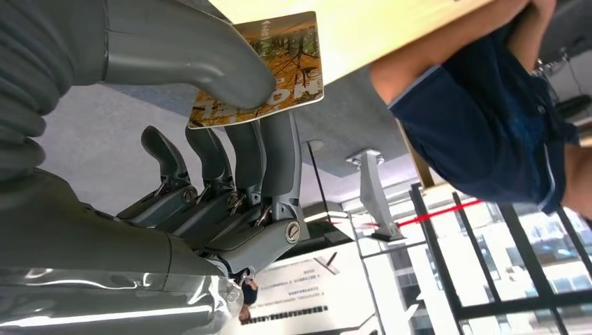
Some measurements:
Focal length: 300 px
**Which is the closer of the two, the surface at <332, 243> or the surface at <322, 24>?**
surface at <322, 24>

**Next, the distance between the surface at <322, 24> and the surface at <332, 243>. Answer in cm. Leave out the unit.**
80.8

